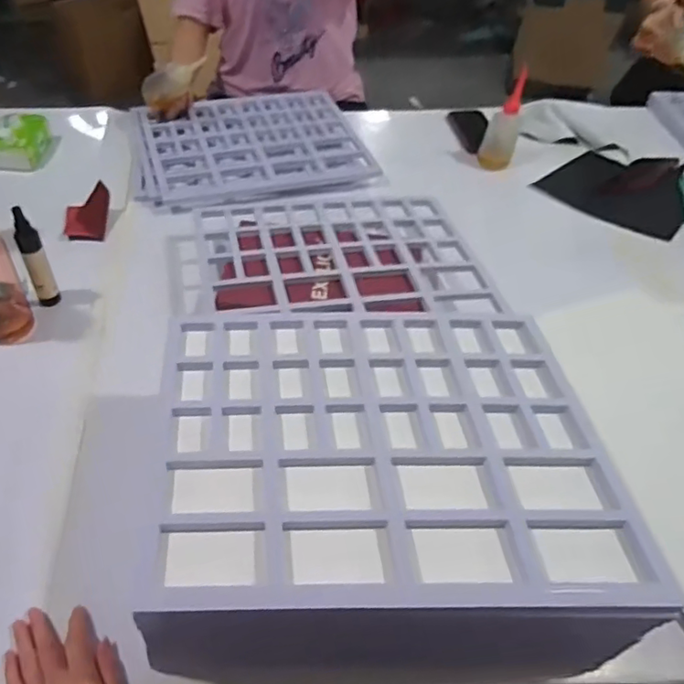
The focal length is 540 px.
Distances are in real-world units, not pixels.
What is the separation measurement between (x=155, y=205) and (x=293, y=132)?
0.376m

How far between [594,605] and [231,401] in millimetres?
356

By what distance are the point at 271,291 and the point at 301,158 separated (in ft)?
1.533

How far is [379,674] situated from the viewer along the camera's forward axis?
1.644 feet

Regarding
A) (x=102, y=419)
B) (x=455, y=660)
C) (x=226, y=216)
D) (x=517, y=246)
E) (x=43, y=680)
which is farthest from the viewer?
(x=517, y=246)

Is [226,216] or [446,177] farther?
[446,177]

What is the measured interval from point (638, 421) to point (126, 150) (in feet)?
3.681

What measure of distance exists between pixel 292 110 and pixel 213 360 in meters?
0.939

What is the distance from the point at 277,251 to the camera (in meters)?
0.877

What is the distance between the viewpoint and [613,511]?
1.671 feet

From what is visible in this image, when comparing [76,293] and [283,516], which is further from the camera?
[76,293]

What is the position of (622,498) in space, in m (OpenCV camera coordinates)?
(0.241, 0.142, 0.517)

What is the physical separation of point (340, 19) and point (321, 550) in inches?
53.73

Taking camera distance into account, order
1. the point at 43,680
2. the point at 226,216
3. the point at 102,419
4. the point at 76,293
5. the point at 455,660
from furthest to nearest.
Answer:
the point at 226,216, the point at 76,293, the point at 102,419, the point at 455,660, the point at 43,680

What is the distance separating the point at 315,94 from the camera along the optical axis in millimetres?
1376

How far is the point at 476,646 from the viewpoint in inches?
20.06

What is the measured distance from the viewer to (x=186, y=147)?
3.853 feet

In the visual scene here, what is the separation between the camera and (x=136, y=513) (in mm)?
587

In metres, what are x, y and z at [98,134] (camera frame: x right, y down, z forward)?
(-0.549, -0.458, 1.198)

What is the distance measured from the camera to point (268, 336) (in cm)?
63.2

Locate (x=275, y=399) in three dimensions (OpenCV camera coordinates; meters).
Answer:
(-0.071, 0.061, 0.555)

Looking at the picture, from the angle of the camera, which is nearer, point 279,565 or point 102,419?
point 279,565

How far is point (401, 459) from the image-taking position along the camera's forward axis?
51.3cm
